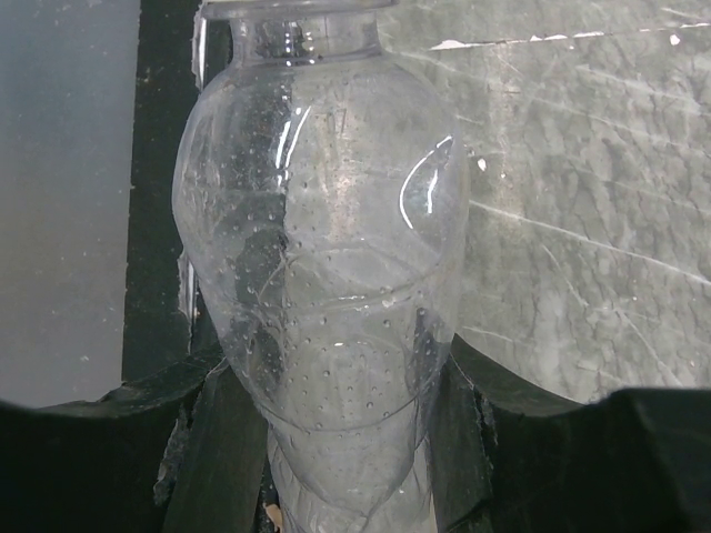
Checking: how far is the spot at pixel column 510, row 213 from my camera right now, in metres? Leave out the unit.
0.279
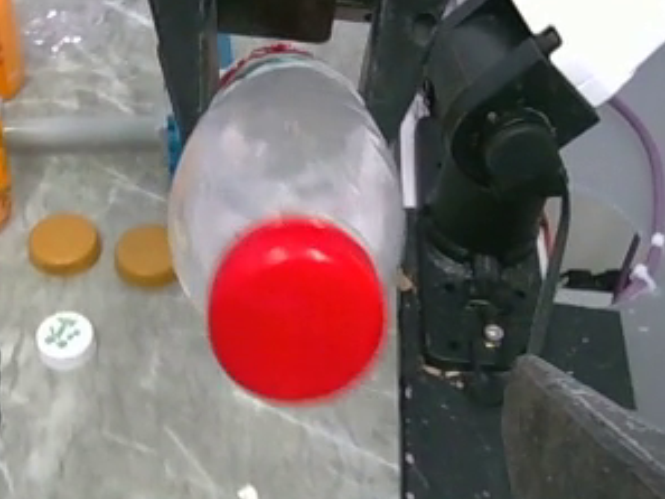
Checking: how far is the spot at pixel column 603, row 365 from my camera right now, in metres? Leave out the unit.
0.481
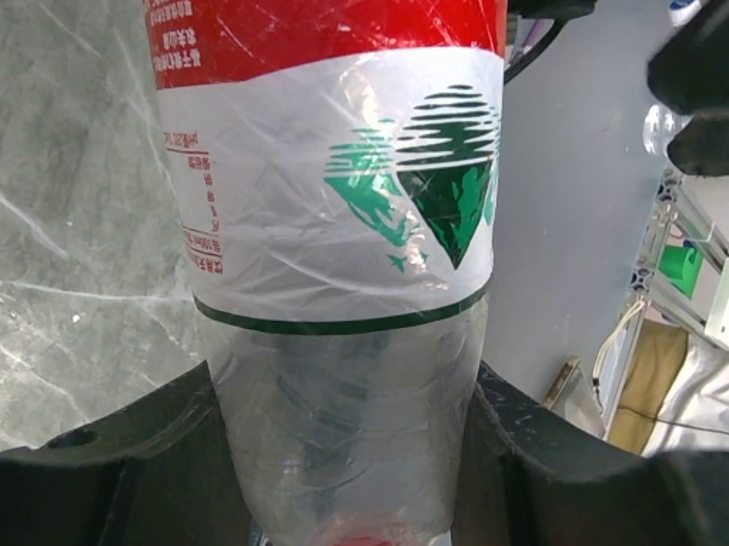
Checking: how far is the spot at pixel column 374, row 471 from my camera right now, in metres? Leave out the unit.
0.092
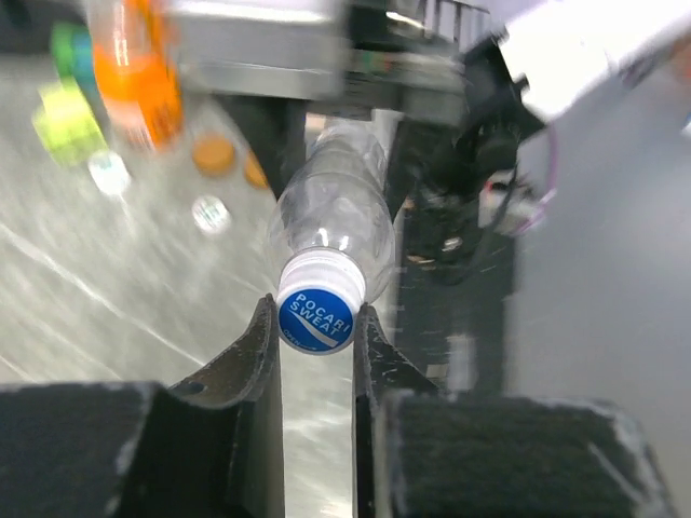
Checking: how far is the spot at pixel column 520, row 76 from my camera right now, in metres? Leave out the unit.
0.306
